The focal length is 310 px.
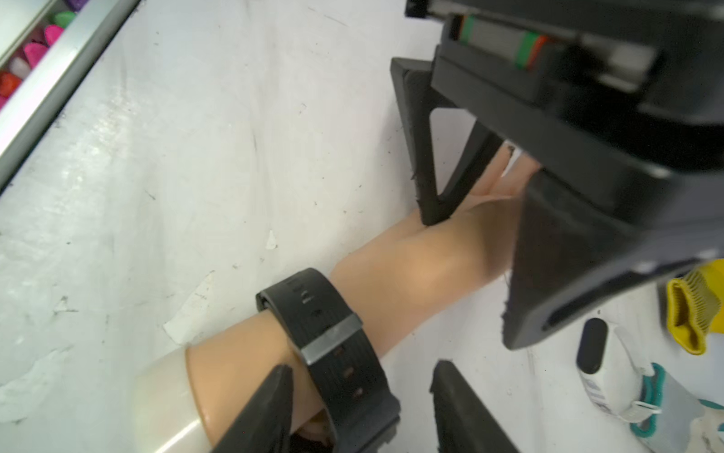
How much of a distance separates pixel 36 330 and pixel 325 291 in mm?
112

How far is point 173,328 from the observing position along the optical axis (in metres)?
0.138

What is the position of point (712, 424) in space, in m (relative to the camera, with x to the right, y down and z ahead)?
(0.361, 0.189, 0.328)

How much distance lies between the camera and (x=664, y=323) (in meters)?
0.346

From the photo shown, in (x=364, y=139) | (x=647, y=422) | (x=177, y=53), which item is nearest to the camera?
(x=177, y=53)

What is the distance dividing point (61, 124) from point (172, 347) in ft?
0.328

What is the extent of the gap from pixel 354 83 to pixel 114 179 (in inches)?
5.45

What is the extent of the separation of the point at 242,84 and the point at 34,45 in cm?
8.5

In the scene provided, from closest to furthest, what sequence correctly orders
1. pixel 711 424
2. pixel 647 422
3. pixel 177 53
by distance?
pixel 177 53 → pixel 647 422 → pixel 711 424

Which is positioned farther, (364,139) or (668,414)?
(668,414)

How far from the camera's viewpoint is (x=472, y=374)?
21.5 centimetres

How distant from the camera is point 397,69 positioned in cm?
12.4

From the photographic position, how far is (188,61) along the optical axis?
149 millimetres

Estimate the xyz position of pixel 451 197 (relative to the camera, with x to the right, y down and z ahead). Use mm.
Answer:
(46, -15, 157)

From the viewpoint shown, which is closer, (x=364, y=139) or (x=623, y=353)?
(x=364, y=139)

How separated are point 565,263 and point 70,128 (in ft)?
0.603

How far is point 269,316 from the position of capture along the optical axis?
11.4cm

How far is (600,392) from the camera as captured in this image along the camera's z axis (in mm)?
257

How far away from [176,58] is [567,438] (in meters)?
0.361

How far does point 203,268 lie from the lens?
0.476ft

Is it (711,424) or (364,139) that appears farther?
(711,424)

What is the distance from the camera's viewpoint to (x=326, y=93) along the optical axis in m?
0.184

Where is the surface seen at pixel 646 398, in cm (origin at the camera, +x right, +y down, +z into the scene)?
(26.8, 15.0, 29.9)
